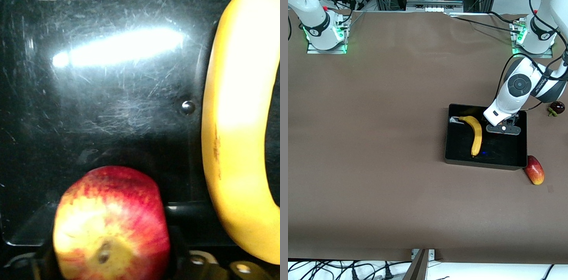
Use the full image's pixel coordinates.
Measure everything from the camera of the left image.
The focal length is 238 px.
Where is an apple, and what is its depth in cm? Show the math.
Location: (112, 229)
Edges: (54, 229), (167, 229)
Apparent size = 167 − 54 = 113 px
True size ≈ 6.1 cm
Depth = focal length × true size ÷ apparent size = 238 × 6.1 ÷ 113 = 12.8 cm
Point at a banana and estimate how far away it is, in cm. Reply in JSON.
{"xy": [240, 132], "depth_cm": 13.2}
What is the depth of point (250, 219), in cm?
14.4
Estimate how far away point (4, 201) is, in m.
0.187
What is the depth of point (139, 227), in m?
0.121
